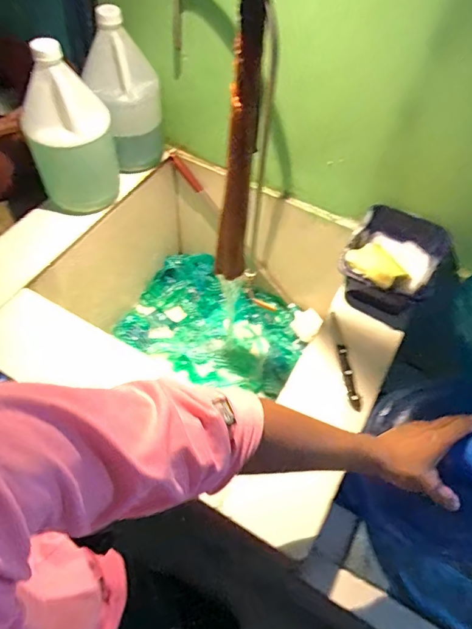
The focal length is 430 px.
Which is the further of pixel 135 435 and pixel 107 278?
pixel 107 278

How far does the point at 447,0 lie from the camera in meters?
0.660

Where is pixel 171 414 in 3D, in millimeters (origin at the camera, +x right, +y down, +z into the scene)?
(-48, 75, 323)

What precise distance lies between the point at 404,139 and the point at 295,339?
0.547 m

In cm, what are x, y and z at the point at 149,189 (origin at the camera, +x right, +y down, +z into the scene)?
(-20.2, -29.3, 101.2)

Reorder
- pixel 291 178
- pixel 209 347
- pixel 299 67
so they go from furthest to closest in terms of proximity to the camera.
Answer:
pixel 209 347
pixel 291 178
pixel 299 67

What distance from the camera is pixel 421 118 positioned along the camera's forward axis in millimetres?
793

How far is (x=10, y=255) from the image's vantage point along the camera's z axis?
875 millimetres

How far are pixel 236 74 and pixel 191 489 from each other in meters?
0.475

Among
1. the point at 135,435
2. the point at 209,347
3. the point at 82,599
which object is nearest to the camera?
the point at 135,435

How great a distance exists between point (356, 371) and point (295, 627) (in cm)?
81.3

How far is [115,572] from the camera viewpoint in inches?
22.92

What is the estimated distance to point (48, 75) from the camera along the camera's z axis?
2.383 ft

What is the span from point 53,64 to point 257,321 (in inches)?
29.21

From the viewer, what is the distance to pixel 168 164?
1.010m

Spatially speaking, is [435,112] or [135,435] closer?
[135,435]

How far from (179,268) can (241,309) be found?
0.699ft

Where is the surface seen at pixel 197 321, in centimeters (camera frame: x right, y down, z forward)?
(-10.4, 1.9, 118.1)

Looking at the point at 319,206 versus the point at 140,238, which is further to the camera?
the point at 140,238

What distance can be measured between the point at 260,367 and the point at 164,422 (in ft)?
2.716

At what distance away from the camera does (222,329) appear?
1177 millimetres

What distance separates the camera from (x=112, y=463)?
26.3 cm

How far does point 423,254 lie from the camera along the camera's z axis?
0.839 metres
